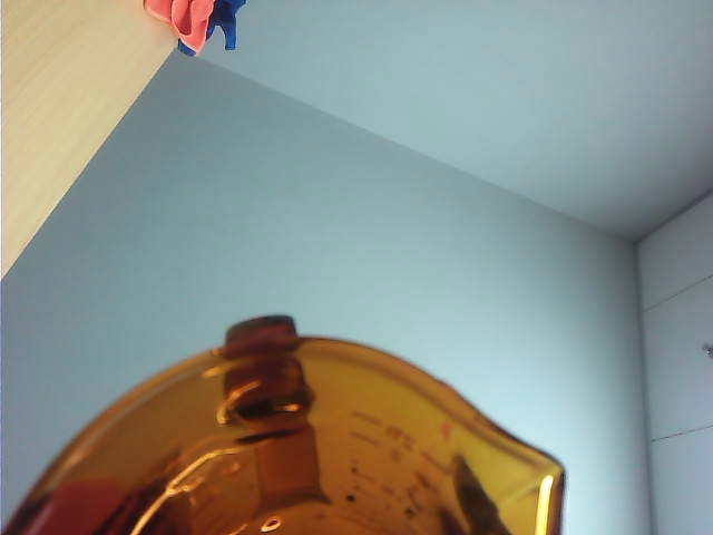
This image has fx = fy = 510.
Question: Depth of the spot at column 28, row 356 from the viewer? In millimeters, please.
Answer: approximately 1466 millimeters

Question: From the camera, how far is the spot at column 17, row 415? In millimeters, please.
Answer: approximately 1381 millimeters

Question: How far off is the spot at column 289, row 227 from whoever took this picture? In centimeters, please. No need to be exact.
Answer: approximately 199 centimeters

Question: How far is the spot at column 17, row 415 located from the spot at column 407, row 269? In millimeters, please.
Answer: approximately 1372 millimeters

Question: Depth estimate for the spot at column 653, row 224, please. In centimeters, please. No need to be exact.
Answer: approximately 244 centimeters

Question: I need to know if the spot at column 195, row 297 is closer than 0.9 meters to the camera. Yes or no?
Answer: no

